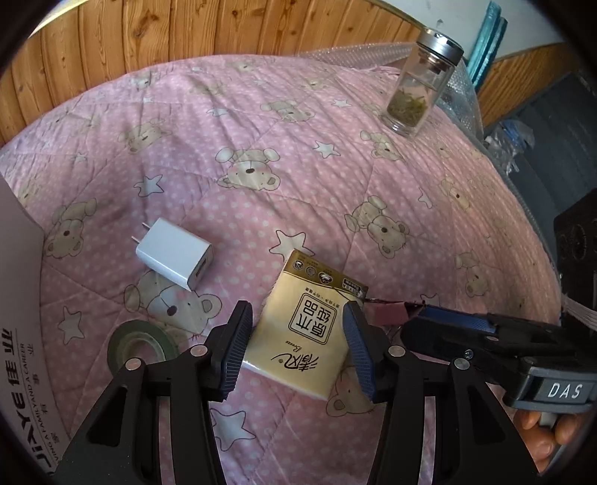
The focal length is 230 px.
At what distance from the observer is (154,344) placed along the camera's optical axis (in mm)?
106

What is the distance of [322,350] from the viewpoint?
0.11 m

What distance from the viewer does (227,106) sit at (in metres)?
0.23

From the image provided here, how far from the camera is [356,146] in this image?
0.809ft

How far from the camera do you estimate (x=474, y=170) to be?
333 millimetres

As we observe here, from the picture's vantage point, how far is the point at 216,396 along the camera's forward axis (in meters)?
0.06

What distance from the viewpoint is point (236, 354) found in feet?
0.28

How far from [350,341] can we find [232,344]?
0.06 meters

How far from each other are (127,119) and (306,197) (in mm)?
246

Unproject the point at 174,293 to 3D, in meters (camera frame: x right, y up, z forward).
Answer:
(-0.075, -0.028, 0.128)

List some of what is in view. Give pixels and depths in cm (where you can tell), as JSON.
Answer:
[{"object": "green tape roll", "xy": [142, 345], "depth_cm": 10.6}, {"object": "white box", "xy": [22, 336]}, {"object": "white charger", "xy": [175, 253], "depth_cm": 12.1}, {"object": "yellow tissue pack", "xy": [304, 328], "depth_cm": 11.7}, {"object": "pink binder clip", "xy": [390, 312], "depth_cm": 14.2}, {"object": "glass tea bottle", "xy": [420, 84]}]

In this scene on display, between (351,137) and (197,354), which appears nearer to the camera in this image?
(197,354)

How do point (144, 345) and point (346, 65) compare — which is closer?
point (144, 345)

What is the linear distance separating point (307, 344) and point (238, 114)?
0.799 feet

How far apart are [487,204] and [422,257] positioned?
0.798 feet

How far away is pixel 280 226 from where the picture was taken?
0.548 ft

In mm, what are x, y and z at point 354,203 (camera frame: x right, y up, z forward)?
(53, 40, 198)

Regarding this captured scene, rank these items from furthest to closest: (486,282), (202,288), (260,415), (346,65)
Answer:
(346,65) → (486,282) → (202,288) → (260,415)
